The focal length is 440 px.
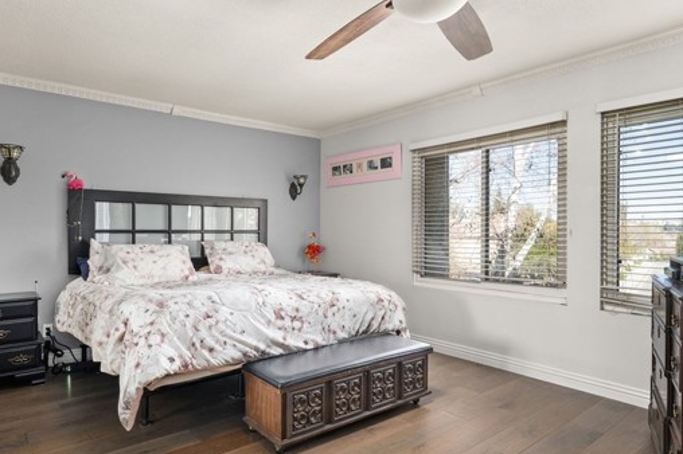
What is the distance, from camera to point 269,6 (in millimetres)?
2594

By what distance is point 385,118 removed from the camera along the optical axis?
4936 millimetres

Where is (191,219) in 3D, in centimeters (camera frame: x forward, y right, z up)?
(459, -158, 8)

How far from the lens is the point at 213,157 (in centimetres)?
482

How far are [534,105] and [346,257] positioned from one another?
103 inches

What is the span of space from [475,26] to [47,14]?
2460mm

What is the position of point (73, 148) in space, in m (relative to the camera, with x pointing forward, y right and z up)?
(3.93, -2.43, 0.71)

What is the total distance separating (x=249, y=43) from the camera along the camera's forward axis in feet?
10.1

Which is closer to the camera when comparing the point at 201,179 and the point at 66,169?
the point at 66,169

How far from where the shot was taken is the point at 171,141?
14.8ft

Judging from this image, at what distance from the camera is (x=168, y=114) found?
452cm

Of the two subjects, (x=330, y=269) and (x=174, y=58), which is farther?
(x=330, y=269)

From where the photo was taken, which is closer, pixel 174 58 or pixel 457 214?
pixel 174 58

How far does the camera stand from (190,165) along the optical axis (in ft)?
15.2

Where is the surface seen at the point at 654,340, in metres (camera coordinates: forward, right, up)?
(2.51, 1.73, -0.63)

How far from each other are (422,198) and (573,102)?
159 cm

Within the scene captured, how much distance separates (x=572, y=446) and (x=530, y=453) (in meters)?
0.27

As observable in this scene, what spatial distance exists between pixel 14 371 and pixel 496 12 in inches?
164

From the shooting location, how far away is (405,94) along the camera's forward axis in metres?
4.27

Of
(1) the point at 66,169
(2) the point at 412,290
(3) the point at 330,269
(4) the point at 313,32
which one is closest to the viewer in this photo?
(4) the point at 313,32

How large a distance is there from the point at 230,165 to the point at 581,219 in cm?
347

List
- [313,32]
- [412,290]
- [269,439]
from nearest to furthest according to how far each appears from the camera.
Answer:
[269,439] < [313,32] < [412,290]

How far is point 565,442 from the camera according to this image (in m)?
2.52
